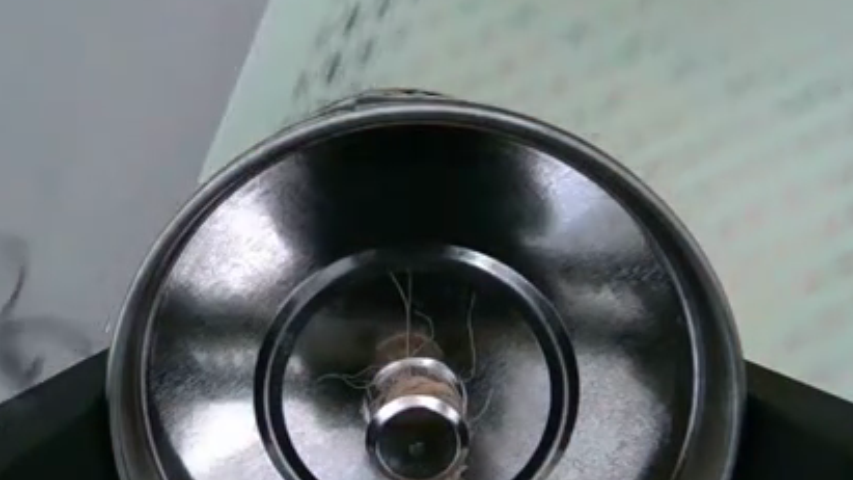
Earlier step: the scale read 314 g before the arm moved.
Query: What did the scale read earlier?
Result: 314 g
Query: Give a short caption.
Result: Close-up of a shiny round object with a knob
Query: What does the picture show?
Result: A shiny round metal object with a central knob wrapped in frayed string sits close to the camera, above a grey surface and a pale green patterned sheet.
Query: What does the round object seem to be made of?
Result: It seems to be made of polished metal.
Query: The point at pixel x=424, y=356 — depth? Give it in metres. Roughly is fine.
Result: 0.09
